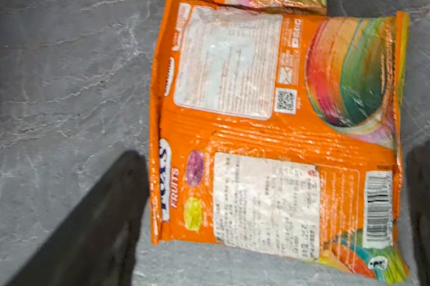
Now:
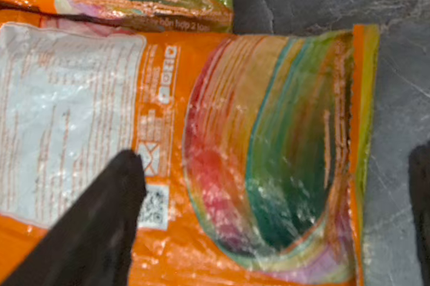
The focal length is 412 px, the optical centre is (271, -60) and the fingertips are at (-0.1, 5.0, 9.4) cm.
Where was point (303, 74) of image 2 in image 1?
[369, 36]
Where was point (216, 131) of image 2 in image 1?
[324, 61]
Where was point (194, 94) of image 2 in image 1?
[312, 42]
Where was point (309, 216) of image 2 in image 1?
[374, 106]
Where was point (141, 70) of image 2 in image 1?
[282, 30]
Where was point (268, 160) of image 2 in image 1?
[353, 77]
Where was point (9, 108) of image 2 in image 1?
[203, 49]
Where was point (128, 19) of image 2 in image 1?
[267, 8]
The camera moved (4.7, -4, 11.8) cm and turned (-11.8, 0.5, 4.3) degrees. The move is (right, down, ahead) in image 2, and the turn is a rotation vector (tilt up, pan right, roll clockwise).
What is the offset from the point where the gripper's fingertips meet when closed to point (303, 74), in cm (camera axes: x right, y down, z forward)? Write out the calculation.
In image 1: (369, 36)
Lens distortion: small
Corrected for the turn = (369, 36) rotated by (11.8, -0.5, -4.3) degrees = (366, -58)
Shift in y = -58 - 74 = -132 px
Pixels from centre = -58 - (-60) = 2 px
Depth = (focal length * move down - pixels from centre * move ahead) / shift = (412 * (-4) - 2 * 11.8) / (-132) = (-1648 - 23.6) / (-132) = -1671.6 / (-132) = 12.7 cm
Right of the camera: about 1.0 cm
Down from the camera: about 3.9 cm
From the fingertips = (right, down, depth) - fingertips = (1.0, 3.9, 12.7) - (-0.1, 5.0, 9.4) = (1.1, -1.1, 3.3) cm
Would the fingertips close on that exact spot? no
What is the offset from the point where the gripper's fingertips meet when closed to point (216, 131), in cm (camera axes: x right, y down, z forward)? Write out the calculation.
In image 1: (324, 61)
Lens distortion: small
Corrected for the turn = (324, 61) rotated by (11.8, -0.5, -4.3) degrees = (324, -31)
Shift in y = -31 - 131 = -162 px
Pixels from centre = -31 - (-60) = 29 px
Depth = (focal length * move down - pixels from centre * move ahead) / shift = (412 * (-4) - 29 * 11.8) / (-162) = (-1648 - 342.2) / (-162) = -1990.2 / (-162) = 12.3 cm
Right of the camera: about -1.6 cm
Down from the camera: about 5.4 cm
From the fingertips = (right, down, depth) - fingertips = (-1.6, 5.4, 12.3) - (-0.1, 5.0, 9.4) = (-1.5, 0.4, 2.9) cm
Would the fingertips close on that exact spot? no
